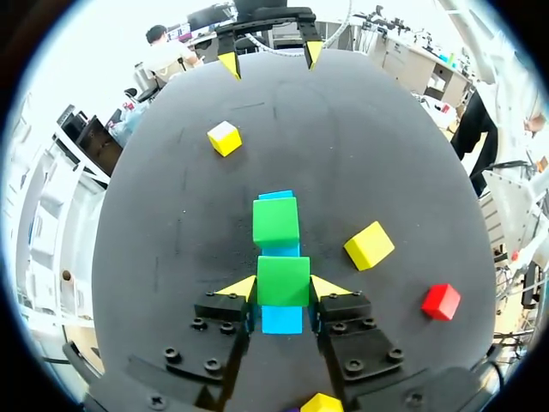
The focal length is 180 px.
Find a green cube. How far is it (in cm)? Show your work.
Position in the image: (283, 276)
Edge pixels: (257, 281), (309, 281)
Size in pixels = 309 - 257 = 52 px
Physical size ≈ 3.1 cm
Distance = focal length × physical size / size in pixels = 180 × 3.1 / 52 = 10.7 cm
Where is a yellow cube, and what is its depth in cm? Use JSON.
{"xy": [371, 246], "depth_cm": 13.5}
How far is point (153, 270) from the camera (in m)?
0.16
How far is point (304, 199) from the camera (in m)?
0.19
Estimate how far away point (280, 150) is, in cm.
22.0
